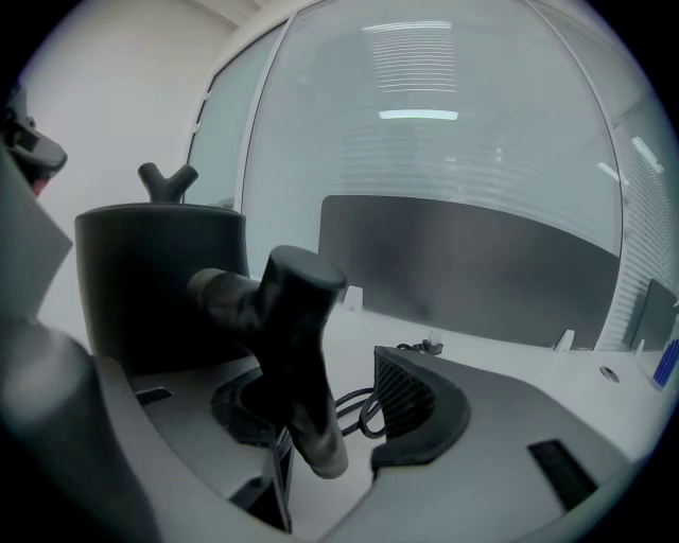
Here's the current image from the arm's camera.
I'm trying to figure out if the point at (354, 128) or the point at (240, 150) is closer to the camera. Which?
point at (354, 128)
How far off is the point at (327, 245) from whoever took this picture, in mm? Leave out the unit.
380
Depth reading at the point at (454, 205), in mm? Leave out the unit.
245
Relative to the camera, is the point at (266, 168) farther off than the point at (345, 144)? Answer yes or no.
yes
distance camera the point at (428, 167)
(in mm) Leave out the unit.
281
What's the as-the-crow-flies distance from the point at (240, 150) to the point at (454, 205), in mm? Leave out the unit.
806
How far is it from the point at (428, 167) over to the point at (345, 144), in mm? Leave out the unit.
210
